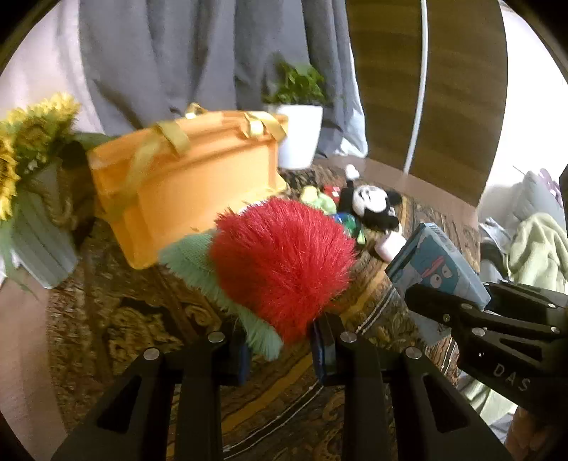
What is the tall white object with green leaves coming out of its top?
It is a white pot with a leafy green plant in it.
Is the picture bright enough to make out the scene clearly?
Yes, it's well lit
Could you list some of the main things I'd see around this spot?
An orange bin, potted plants, toys, a patterned rug, curtains and black gripper parts
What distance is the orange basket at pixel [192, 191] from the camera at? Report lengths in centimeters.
25.3 centimeters
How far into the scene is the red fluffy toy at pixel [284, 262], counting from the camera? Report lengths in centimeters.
8.4 centimeters
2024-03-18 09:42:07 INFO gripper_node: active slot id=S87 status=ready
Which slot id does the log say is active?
S87
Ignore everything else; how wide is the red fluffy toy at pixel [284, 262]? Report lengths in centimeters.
6.1 centimeters
